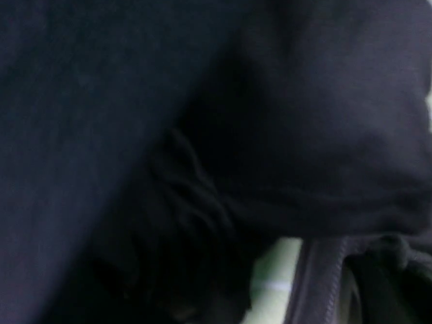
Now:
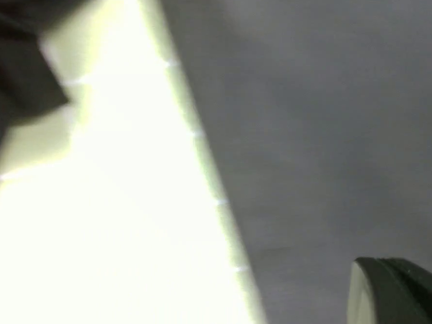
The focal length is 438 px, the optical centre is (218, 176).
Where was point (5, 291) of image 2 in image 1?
out of view
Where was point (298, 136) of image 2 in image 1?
out of view
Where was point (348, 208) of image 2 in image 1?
out of view
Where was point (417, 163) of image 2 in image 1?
out of view
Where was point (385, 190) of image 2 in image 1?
out of view
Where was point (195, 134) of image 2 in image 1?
out of view
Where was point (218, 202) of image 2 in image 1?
out of view
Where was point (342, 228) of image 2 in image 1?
out of view
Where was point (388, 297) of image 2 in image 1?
on the gripper
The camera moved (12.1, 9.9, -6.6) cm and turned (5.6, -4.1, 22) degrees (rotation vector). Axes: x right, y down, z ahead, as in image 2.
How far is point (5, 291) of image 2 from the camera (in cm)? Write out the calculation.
Same point in image 1: out of view, so can't triangulate
Depth by eye: about 24.0 cm
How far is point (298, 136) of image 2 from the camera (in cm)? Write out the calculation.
Same point in image 1: out of view, so can't triangulate
Depth by eye: about 24.4 cm
